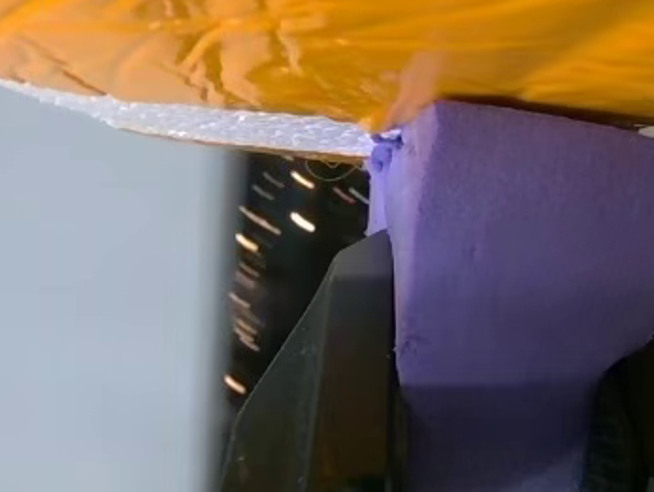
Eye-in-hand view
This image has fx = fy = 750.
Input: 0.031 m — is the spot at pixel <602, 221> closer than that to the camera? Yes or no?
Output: no
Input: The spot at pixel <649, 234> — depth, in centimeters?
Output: Depth: 6.1 cm.
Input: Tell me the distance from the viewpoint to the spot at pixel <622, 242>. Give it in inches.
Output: Somewhere near 2.4 in.
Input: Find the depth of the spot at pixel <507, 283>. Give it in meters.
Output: Estimated at 0.062 m.
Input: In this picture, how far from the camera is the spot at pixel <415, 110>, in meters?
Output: The camera is 0.063 m from the spot at pixel <415, 110>.
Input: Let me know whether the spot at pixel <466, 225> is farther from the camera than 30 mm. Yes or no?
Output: yes
